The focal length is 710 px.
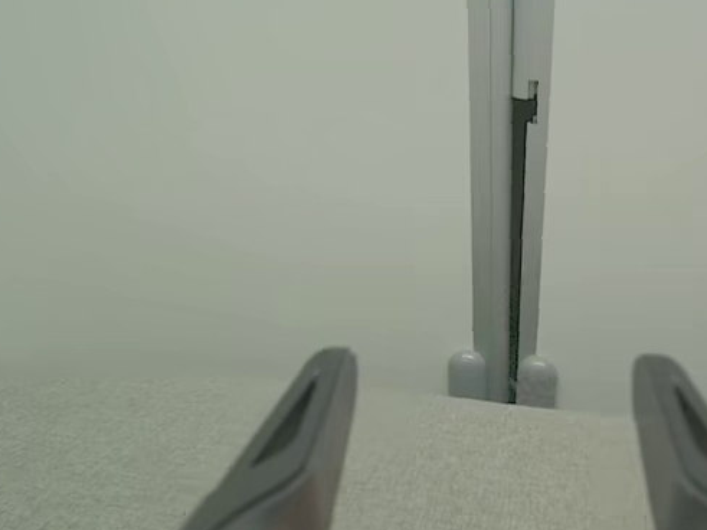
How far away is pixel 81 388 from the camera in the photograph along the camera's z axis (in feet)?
1.49

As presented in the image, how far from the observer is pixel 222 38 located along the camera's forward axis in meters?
0.65

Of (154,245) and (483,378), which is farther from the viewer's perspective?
(154,245)

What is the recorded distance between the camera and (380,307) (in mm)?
696

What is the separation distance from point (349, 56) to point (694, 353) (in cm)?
40.0

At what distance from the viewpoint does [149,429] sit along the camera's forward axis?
0.39 meters

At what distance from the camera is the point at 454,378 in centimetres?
68.6

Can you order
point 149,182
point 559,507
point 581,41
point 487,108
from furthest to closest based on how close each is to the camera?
point 149,182
point 487,108
point 581,41
point 559,507

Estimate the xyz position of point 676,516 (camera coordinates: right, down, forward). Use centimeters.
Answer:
(3.8, 3.0, 7.5)

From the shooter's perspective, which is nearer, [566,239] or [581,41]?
[581,41]

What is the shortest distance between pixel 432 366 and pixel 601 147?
27.2 centimetres

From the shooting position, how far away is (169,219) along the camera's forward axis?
0.75 m

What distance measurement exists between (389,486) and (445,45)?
0.39 metres

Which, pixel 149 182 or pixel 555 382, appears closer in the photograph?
pixel 555 382

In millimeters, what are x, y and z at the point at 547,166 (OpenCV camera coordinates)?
(164, -86, 587)

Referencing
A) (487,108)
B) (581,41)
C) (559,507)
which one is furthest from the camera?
(487,108)

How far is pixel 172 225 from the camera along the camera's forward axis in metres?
0.75

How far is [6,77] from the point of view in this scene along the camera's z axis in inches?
29.78

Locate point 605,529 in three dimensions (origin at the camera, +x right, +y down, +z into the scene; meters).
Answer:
(0.105, 0.112, 0.275)

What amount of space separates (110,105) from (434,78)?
314mm

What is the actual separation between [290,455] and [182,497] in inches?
10.41

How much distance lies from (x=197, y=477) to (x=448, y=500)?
11.9 centimetres

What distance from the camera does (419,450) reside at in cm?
34.9
